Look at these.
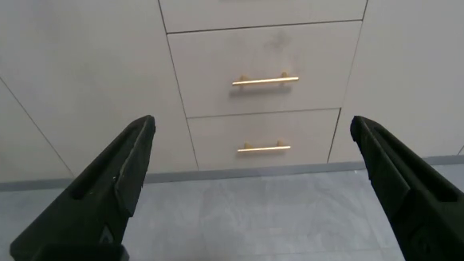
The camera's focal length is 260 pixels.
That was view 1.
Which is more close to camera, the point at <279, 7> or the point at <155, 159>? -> The point at <279, 7>.
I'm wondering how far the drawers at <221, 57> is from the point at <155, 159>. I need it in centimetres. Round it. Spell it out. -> Forty-one centimetres.
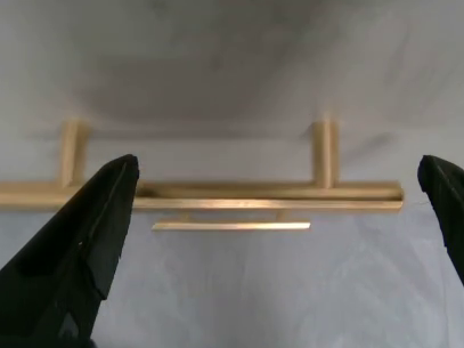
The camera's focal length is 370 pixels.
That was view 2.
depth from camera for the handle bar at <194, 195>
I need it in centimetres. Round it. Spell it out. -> Sixteen centimetres.
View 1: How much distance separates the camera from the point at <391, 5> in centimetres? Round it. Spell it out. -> Fifty-one centimetres.
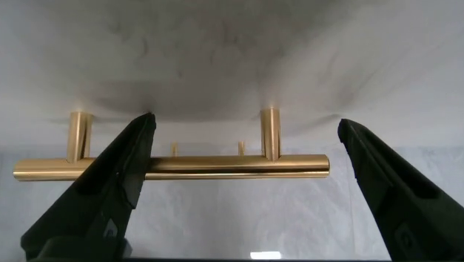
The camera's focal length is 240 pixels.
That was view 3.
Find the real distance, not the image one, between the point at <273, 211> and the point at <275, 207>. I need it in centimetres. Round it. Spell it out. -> One centimetre.
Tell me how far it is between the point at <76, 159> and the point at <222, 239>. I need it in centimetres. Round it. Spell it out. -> Forty-five centimetres.
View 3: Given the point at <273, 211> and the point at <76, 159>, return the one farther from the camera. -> The point at <273, 211>.
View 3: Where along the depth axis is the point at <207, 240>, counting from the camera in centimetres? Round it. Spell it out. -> Fifty-one centimetres.
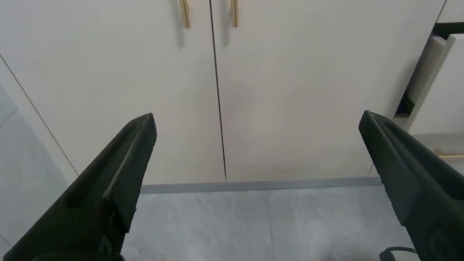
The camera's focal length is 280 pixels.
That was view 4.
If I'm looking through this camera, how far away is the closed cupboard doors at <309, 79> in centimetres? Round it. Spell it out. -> Fifty-six centimetres.
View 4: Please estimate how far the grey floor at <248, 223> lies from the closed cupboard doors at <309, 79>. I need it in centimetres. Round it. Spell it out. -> Forty-six centimetres.
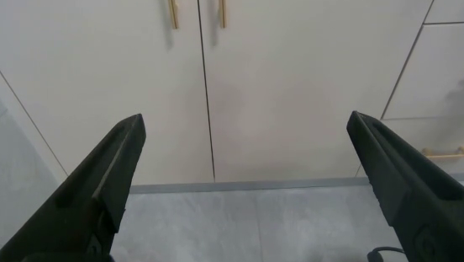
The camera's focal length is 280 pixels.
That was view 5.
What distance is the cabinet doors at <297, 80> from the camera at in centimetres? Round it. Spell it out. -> Fifty-seven centimetres.
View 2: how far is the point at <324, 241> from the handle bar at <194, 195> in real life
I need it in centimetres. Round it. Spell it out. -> Forty-one centimetres.
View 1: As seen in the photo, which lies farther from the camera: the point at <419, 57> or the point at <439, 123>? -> The point at <439, 123>.
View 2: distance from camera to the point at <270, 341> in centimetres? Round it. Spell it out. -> Fifty-two centimetres.
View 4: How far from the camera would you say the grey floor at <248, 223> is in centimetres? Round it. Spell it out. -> Eighty centimetres.
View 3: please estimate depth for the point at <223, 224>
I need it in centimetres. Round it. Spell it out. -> Fifty-one centimetres.
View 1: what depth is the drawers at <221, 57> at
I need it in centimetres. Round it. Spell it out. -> Fifty-eight centimetres.
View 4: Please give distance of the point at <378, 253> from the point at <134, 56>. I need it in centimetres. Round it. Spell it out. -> Seventy-seven centimetres.
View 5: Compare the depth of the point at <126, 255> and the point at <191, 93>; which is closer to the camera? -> The point at <191, 93>.
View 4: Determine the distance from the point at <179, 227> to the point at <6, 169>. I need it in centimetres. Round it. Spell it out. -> Forty-four centimetres.
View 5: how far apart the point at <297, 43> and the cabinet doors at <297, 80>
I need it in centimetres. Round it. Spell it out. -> Eight centimetres.
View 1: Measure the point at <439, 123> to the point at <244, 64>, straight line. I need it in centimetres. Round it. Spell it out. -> Sixty centimetres.
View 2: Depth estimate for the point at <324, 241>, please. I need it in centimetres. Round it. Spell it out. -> Fifty-three centimetres.
